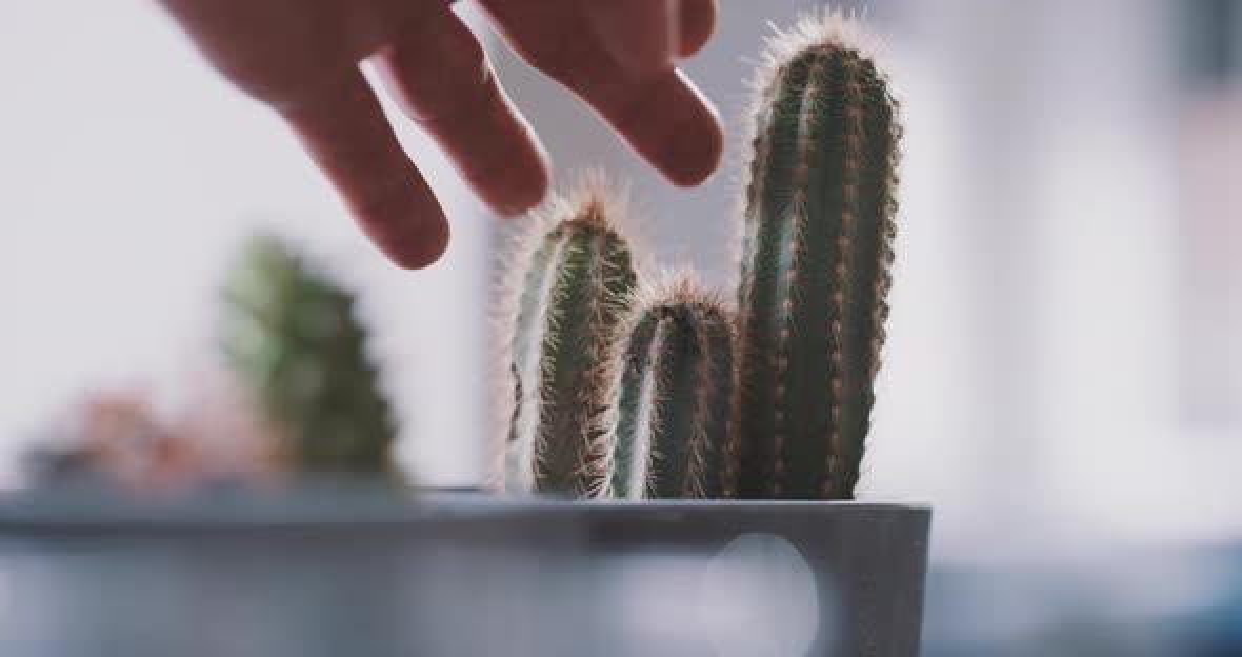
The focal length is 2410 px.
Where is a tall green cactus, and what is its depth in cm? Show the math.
Pixel: (813, 264)
Opposite edges: (800, 495), (830, 15)
Span in the image = sqrt((830 - 800)**2 + (495 - 15)**2) = 481 px
True span ~ 11.5 cm
Depth = focal length * true span / span in the image = 2410 * 11.5 / 481 = 57.6 cm
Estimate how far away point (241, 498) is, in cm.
31.8
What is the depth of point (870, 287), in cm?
57.9
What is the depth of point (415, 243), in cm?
54.9
